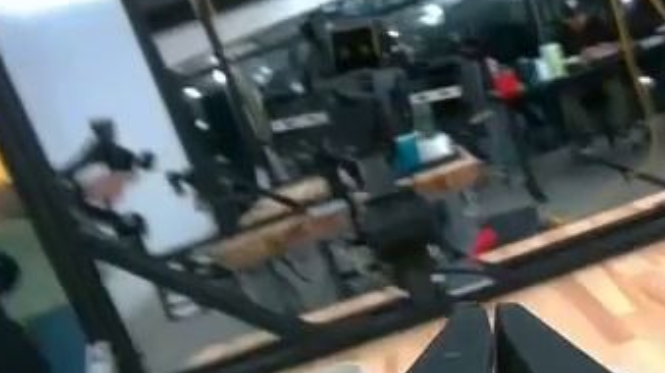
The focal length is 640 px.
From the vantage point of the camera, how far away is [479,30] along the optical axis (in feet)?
15.653

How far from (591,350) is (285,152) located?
325 millimetres

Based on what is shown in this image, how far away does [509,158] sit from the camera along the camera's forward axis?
15.585 feet

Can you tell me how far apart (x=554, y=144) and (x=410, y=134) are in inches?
170.49

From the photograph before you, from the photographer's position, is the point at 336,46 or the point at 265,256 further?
the point at 265,256

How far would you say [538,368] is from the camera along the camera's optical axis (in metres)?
0.077

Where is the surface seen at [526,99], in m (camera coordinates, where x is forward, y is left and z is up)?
(4.262, -1.328, 0.599)

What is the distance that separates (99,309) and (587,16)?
14.818 feet

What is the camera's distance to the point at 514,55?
4662mm

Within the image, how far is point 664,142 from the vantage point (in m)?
4.637

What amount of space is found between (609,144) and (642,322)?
14.728ft

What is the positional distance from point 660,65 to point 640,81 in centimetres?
22.3

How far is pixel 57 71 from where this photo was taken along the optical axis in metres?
3.364

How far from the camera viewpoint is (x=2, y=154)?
75.4cm

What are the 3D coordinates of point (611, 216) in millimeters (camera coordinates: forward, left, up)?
(861, -396, -42)

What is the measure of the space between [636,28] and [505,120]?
3.806 ft

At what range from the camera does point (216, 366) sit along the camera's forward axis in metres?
0.834

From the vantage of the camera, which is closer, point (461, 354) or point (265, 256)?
point (461, 354)

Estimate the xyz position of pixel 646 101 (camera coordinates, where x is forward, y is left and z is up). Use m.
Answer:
(4.521, -2.344, 0.650)

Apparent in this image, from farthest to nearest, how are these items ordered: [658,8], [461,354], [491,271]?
[658,8]
[491,271]
[461,354]

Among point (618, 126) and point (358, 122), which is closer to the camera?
point (358, 122)

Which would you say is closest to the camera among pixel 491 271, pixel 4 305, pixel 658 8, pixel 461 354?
pixel 461 354

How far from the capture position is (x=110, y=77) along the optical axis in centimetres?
328.4
